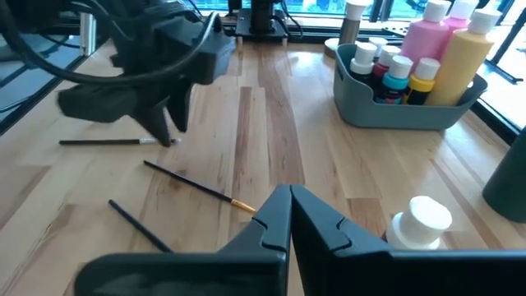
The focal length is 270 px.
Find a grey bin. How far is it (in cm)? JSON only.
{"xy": [364, 113], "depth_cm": 38.4}
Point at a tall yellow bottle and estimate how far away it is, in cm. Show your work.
Location: (470, 44)
Edges: (446, 49), (479, 67)
Size in pixels = sqrt((479 - 446)^2 + (67 - 49)^2) = 38 px
Real size ≈ 4.7 cm
Depth = focal length * real size / size in pixels = 270 * 4.7 / 38 = 33.4 cm
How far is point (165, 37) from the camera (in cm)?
23.8
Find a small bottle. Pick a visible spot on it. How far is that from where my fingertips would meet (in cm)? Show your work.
Where the fingertips would meet: at (293, 193), depth ≈ 10.9 cm
Small bottle: at (422, 77), depth ≈ 36.6 cm
Ahead = object depth - fingertip depth = 36.6 - 10.9 = 25.7 cm
Right of the fingertips ≈ 20.4 cm
Down from the fingertips ≈ -11.6 cm
Total distance = sqrt(ahead^2 + right^2 + down^2) = sqrt(25.7^2 + 20.4^2 + (-11.6)^2) = 34.8 cm
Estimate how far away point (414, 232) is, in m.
0.183
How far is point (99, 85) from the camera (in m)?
0.213
